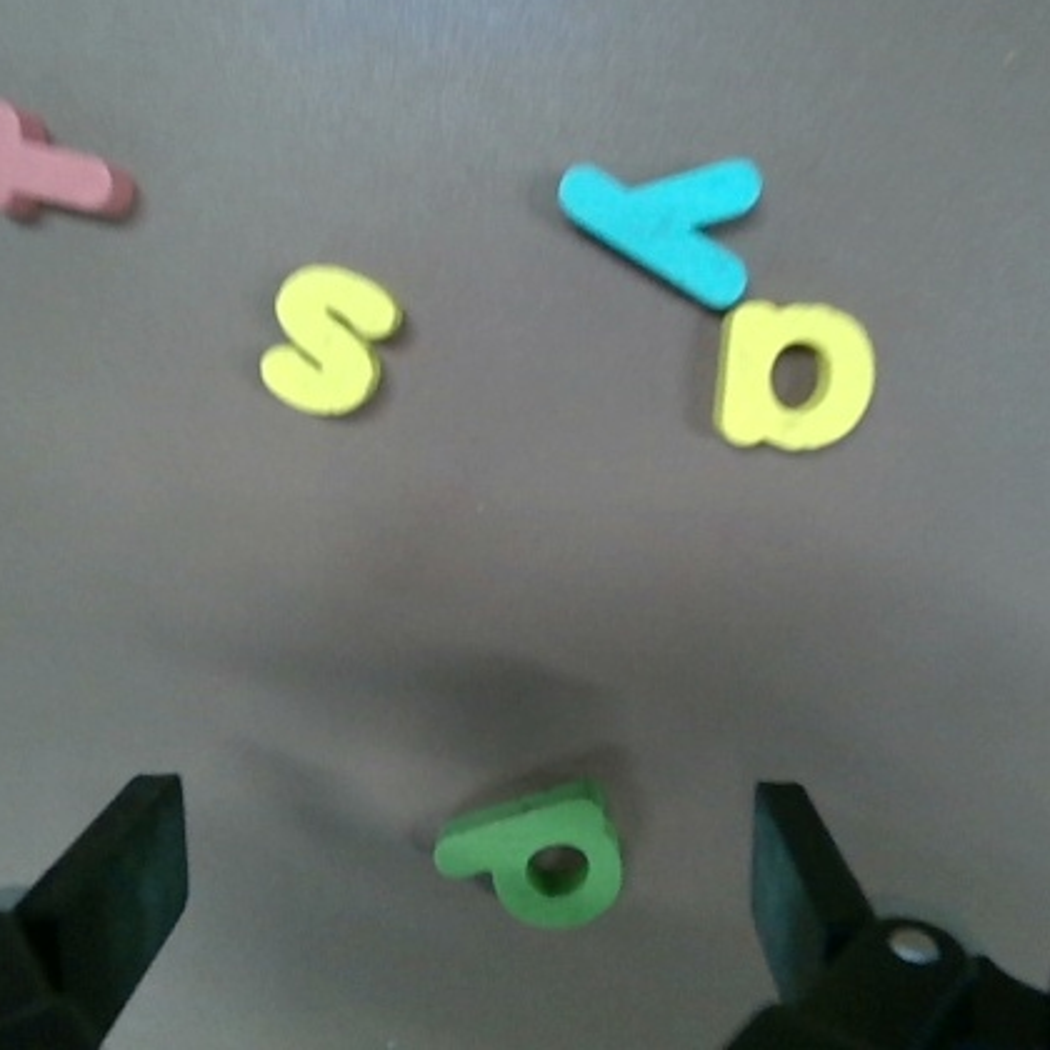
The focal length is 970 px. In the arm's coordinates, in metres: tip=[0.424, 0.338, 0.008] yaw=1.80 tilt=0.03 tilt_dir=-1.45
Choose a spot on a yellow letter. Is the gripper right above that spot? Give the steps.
Yellow letter: at (761, 331)
Going straight down, the gripper lands at: (485, 759)
Error right in the picture ≈ 0.048 m
Error up in the picture ≈ 0.079 m
Picture right, in the arm's axes = (cos(yaw), sin(yaw)) = (cos(1.80), sin(1.80)) = (-0.227, 0.974)
Picture up, in the arm's axes = (-sin(yaw), cos(yaw)) = (-0.974, -0.227)
Move = error right × picture right + error up × picture up = 0.048 × (-0.227, 0.974) + 0.079 × (-0.974, -0.227) = (-0.088, 0.029) m
Goal = tip + move = (0.424, 0.338) + (-0.088, 0.029) = (0.336, 0.367) m
Length of the move = √((-0.088)² + 0.029²) = 0.093 m
Lined up (within 0.02 m)? 0.093 ≥ 0.02, so no
